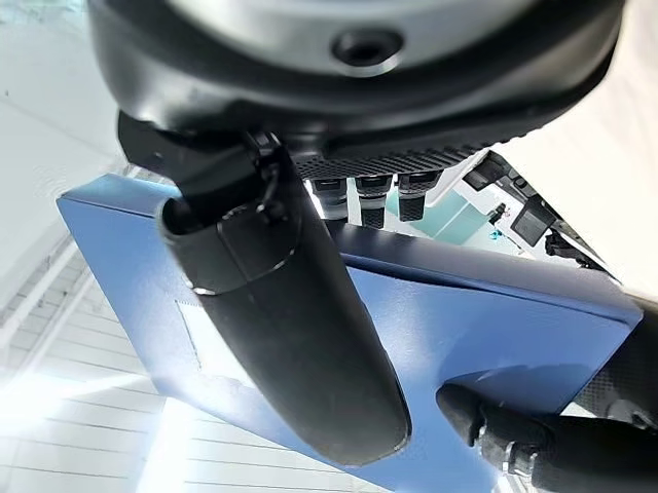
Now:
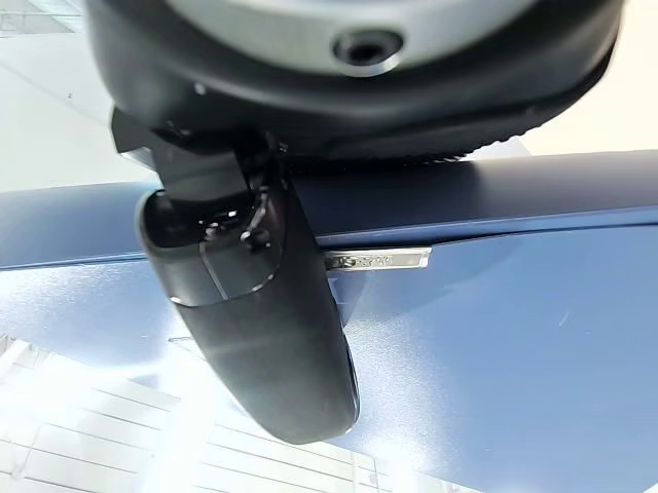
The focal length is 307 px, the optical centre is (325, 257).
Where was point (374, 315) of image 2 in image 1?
hidden
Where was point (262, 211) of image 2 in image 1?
moved
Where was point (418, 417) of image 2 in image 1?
hidden
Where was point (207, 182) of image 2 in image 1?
on the gripper
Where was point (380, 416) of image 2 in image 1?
hidden
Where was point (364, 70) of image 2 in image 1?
on the gripper
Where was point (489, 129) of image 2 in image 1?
on the gripper
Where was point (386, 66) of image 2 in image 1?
on the gripper
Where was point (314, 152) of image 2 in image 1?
on the gripper
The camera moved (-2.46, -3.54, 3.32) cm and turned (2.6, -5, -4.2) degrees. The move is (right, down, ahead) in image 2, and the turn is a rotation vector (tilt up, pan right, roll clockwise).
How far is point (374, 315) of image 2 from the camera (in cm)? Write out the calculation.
Same point in image 1: hidden, so can't triangulate
Depth by eye ≈ 11.3 cm
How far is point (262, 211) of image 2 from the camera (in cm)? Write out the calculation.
Same point in image 1: it moved, so can't triangulate
Depth by eye ≈ 6.3 cm
